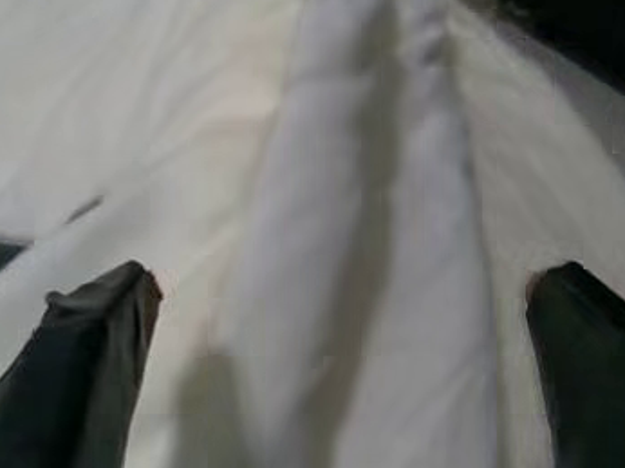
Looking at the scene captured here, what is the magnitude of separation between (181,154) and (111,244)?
0.092 feet

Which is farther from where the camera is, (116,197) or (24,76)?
(24,76)

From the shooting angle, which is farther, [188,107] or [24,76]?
[24,76]

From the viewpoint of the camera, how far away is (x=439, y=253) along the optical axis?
0.21 meters

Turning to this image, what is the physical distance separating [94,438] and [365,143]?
5.60 inches

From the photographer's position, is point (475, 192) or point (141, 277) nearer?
point (141, 277)

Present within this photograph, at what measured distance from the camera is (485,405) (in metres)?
0.18

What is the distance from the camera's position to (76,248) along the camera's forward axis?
0.17 meters

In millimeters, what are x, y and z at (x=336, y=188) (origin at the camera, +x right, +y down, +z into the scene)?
(6, -12, 188)

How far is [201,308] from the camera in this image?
0.503 feet

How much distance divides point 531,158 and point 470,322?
0.15 meters

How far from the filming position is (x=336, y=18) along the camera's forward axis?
21.9 cm

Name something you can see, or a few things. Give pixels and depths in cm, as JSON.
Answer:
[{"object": "quilt", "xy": [356, 141], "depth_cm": 20.2}]

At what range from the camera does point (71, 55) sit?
0.24 meters

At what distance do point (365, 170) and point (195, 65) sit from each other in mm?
56

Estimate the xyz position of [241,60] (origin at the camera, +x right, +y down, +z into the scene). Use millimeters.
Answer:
(-20, -48, 198)

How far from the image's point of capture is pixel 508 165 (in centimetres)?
31.7

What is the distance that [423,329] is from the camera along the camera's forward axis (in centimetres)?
18.8
